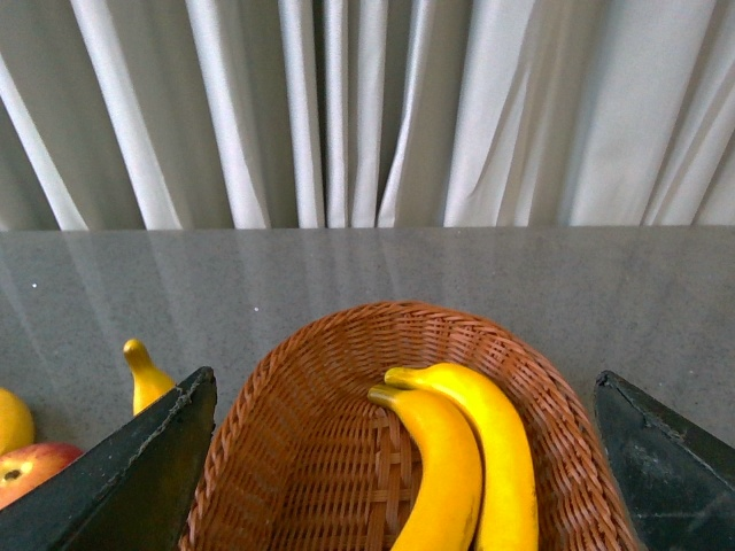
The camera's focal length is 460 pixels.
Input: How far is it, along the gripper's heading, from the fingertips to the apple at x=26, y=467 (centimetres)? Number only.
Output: 10.6
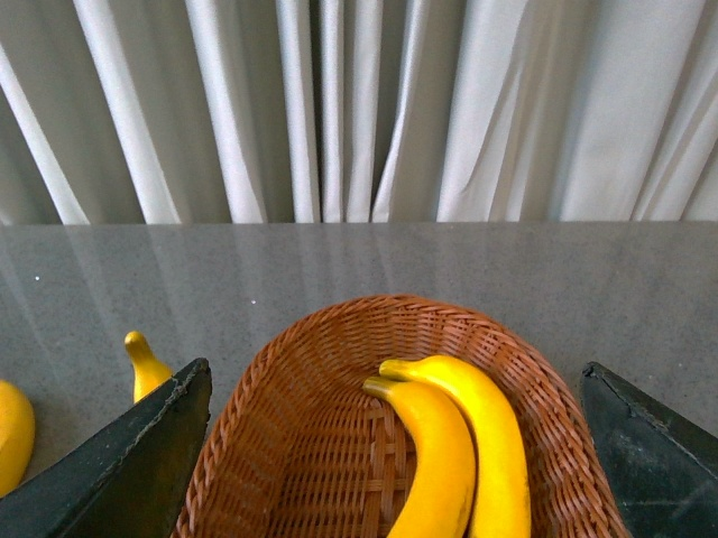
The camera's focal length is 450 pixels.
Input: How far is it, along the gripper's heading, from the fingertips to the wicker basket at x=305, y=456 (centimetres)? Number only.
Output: 14.4
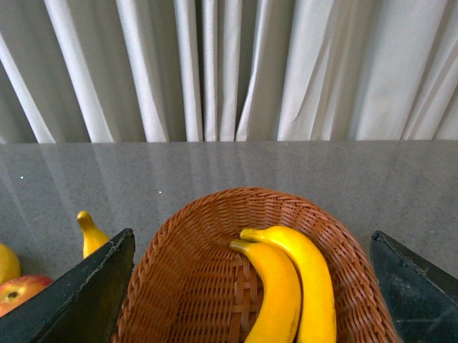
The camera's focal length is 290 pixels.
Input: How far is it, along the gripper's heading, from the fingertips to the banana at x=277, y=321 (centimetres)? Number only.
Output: 8.0
